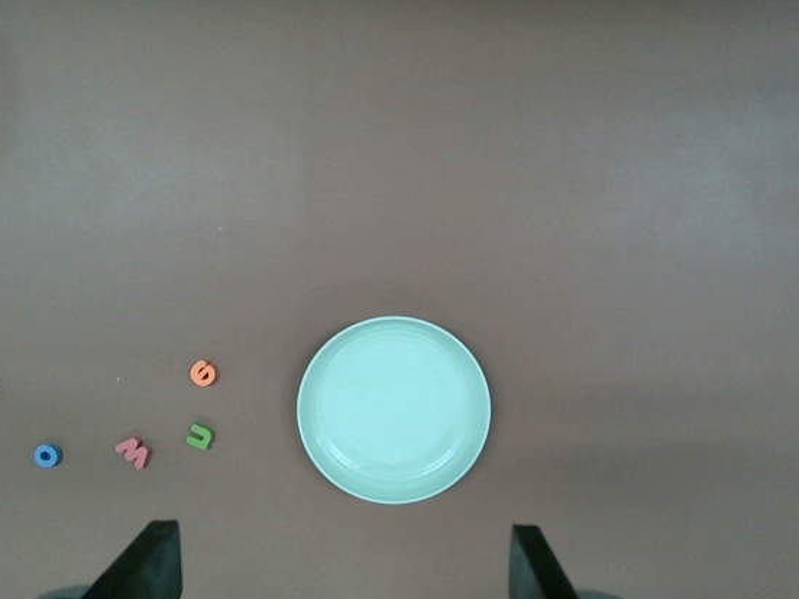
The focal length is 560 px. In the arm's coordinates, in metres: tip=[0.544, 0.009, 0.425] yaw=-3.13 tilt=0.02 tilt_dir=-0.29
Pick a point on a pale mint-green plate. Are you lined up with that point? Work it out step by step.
Pale mint-green plate: at (394, 392)
Where the gripper would land: (380, 346)
Offset right in the picture ≈ 0.013 m
Offset up in the picture ≈ -0.050 m
Picture right, in the arm's axes = (cos(yaw), sin(yaw)) = (cos(-3.13), sin(-3.13)) = (-1.000, -0.012)
Picture up, in the arm's axes = (-sin(yaw), cos(yaw)) = (0.012, -1.000)
Move = offset right × picture right + offset up × picture up = 0.013 × (-1.000, -0.012) + (-0.050) × (0.012, -1.000) = (-0.014, 0.050) m
Target = tip + move = (0.544, 0.009) + (-0.014, 0.050) = (0.530, 0.059) m
Length of the move = √((-0.014)² + 0.050²) = 0.052 m
Lined up (within 0.02 m)? 0.052 ≥ 0.02, so no
